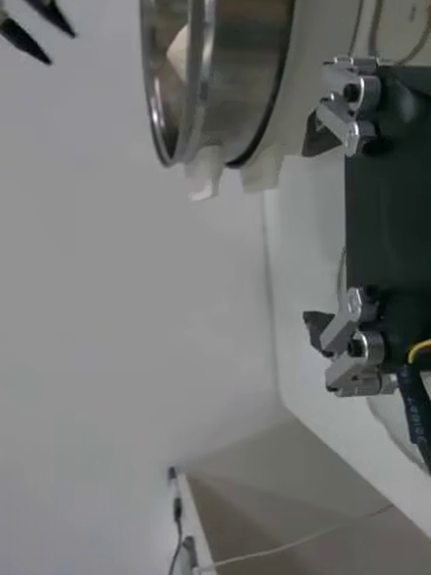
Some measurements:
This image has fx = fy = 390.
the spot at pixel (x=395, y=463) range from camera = 44.5cm
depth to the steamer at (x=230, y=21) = 23.8cm
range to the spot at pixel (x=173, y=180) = 66.1cm
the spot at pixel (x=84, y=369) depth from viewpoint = 65.6cm
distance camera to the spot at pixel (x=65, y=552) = 67.8cm
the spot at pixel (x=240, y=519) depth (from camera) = 75.7cm
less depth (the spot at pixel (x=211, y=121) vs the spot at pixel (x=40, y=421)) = The spot at pixel (x=211, y=121)
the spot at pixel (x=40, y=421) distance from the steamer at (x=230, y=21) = 63.6cm
